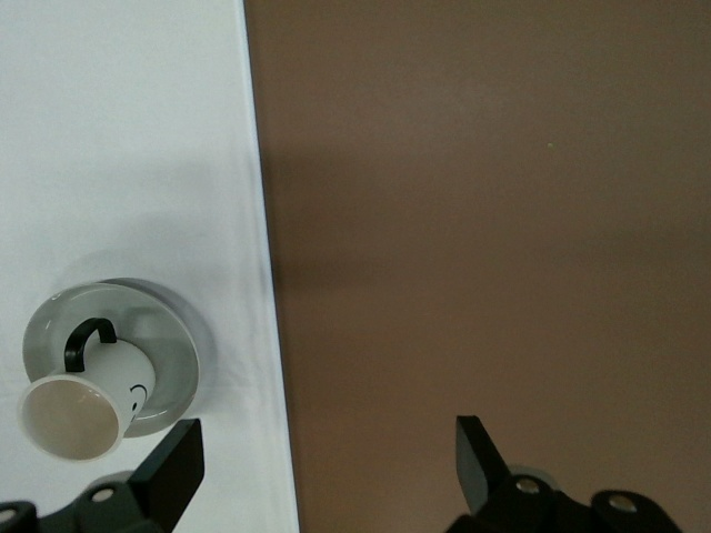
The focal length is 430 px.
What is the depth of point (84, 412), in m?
0.408
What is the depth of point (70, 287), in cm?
45.2
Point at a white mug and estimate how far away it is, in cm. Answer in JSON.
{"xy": [78, 411], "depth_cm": 40.7}
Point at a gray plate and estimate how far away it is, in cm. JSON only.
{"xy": [144, 321], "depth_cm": 45.7}
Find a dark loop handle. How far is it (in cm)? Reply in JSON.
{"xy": [80, 335], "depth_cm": 40.1}
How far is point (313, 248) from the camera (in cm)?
44.3
